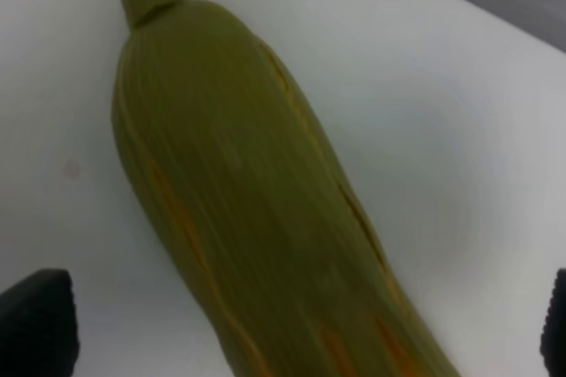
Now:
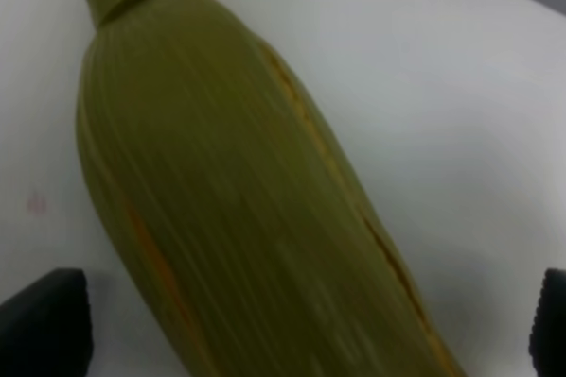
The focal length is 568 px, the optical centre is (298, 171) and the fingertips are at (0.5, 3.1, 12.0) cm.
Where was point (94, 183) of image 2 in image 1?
[127, 154]
